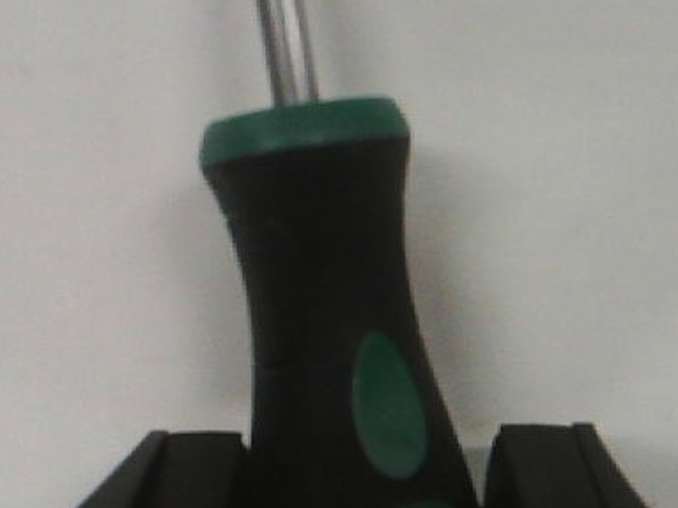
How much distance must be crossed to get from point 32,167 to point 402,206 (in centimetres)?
5.9

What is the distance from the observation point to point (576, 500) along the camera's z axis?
0.090 meters

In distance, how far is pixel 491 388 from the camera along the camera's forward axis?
0.136 m

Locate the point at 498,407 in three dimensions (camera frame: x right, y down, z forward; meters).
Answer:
(0.025, 0.024, 0.137)

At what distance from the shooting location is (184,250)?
0.445ft

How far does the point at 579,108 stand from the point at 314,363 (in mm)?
59

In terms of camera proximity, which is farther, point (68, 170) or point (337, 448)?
point (68, 170)

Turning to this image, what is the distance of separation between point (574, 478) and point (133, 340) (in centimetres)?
7.3

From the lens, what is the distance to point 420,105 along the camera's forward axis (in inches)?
5.29

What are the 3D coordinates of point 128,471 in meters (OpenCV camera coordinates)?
(-0.023, 0.024, 0.098)

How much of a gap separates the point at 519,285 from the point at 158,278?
0.181ft

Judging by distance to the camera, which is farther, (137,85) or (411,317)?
(137,85)

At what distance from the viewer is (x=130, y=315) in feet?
0.448

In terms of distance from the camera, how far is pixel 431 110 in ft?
0.436

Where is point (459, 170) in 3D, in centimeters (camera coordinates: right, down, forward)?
(1.8, -1.2, 13.0)

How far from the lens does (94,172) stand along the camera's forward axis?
0.134m

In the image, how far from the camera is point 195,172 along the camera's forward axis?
135mm

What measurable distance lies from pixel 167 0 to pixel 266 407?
6.5 centimetres

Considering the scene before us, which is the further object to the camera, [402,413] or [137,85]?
[137,85]

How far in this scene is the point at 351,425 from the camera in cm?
9.9

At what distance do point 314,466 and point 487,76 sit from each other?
0.064 meters
